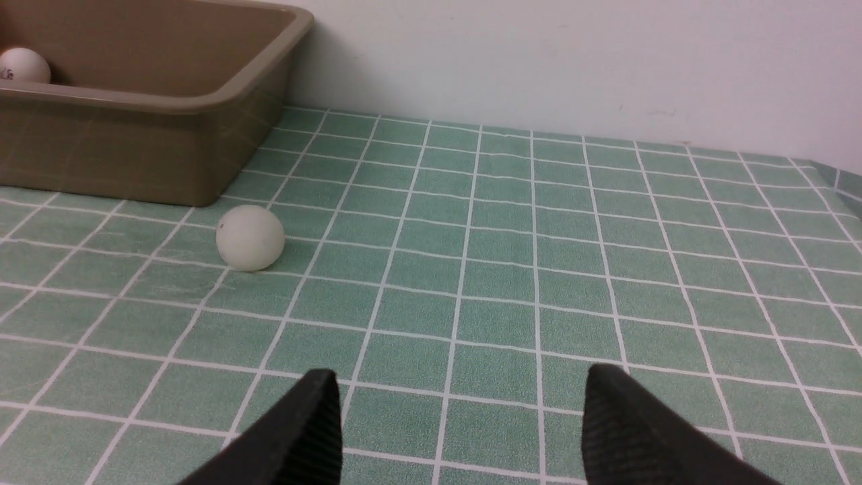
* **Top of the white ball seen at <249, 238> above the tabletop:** 3.5 centimetres.
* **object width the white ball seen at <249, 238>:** 3.9 centimetres.
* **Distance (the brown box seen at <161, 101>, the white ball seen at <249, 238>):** 9.5 centimetres.
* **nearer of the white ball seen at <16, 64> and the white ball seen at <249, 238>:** The white ball seen at <249, 238>.
